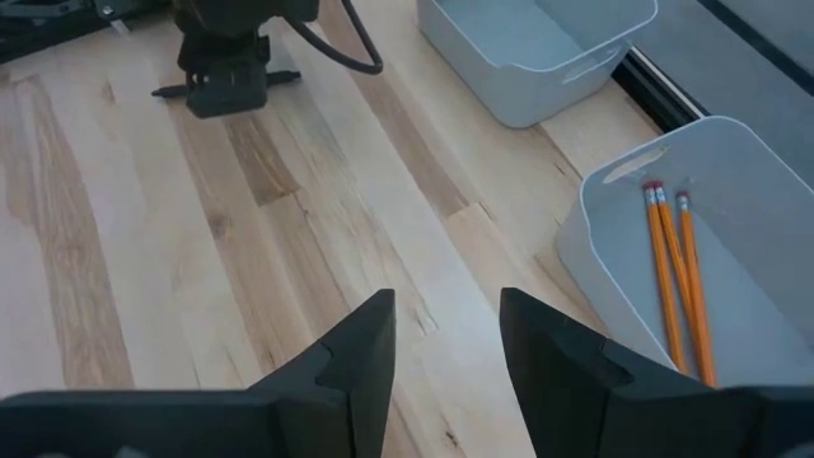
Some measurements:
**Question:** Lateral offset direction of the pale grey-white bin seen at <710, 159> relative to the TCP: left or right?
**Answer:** From what I can see, right.

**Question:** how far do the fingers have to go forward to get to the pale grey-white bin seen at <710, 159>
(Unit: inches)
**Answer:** About 8.4 in along the axis.

